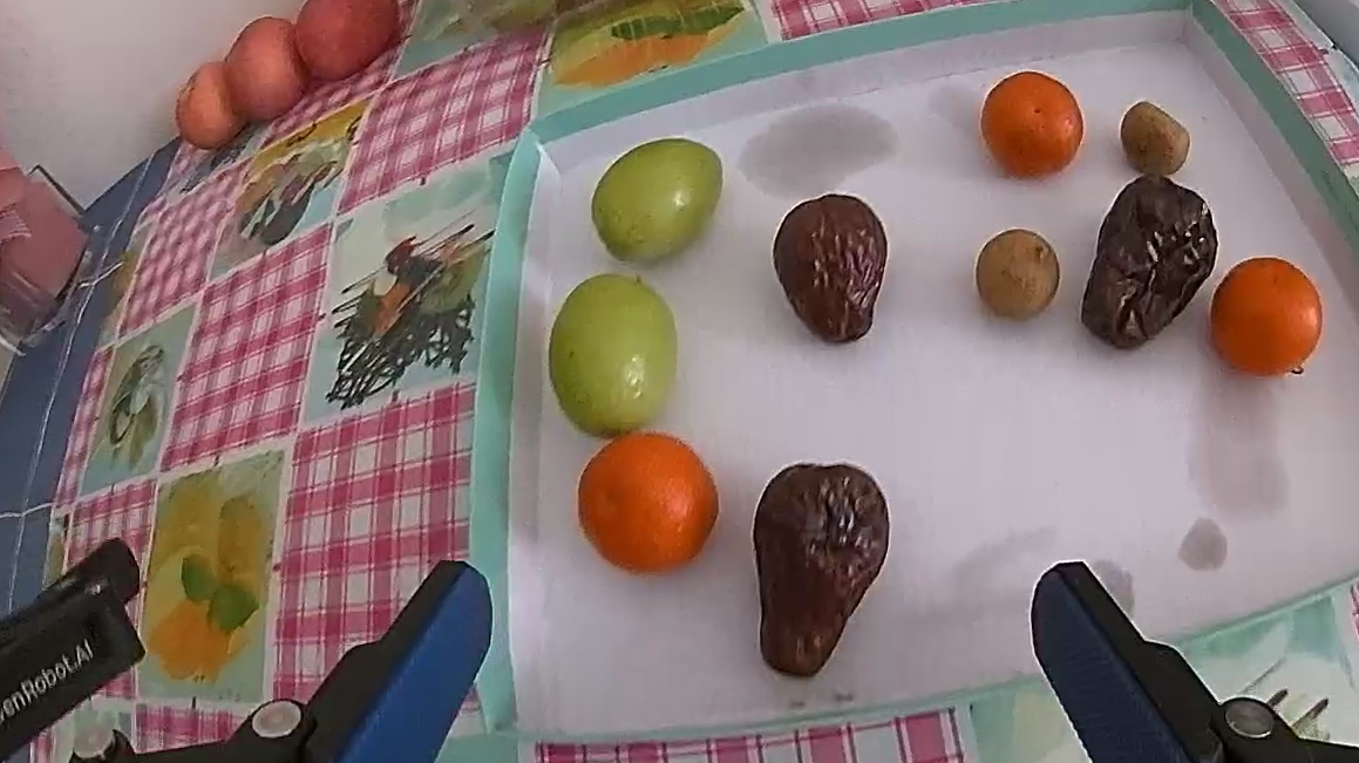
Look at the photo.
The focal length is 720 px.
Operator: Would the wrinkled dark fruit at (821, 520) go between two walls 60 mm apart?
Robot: yes
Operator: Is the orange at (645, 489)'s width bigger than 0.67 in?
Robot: yes
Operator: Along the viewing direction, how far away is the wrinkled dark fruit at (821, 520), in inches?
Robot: 6 in
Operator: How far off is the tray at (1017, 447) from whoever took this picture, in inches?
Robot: 7 in
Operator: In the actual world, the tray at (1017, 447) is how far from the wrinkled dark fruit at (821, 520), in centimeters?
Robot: 6 cm
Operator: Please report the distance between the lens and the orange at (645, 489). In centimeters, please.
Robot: 18 cm
